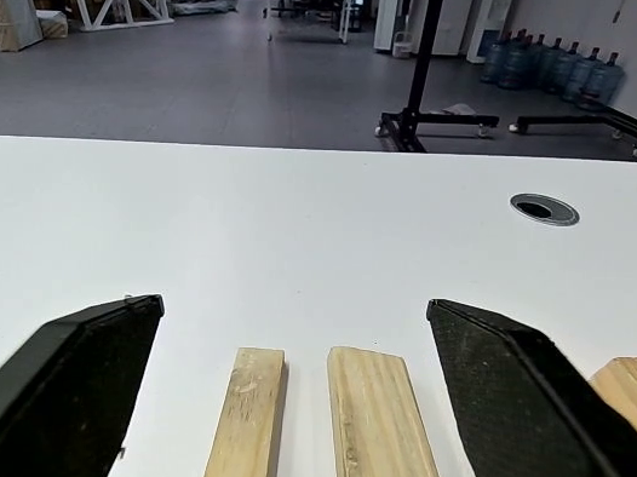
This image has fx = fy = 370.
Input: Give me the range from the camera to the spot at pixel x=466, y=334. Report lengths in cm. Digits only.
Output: 7.8
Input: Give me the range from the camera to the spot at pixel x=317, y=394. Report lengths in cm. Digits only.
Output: 18.3
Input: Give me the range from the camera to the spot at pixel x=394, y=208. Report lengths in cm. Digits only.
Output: 34.8
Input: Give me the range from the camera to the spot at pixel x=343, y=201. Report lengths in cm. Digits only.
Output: 35.2
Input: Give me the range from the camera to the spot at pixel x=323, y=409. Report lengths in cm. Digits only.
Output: 17.6
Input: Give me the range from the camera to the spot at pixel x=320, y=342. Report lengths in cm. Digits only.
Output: 21.2
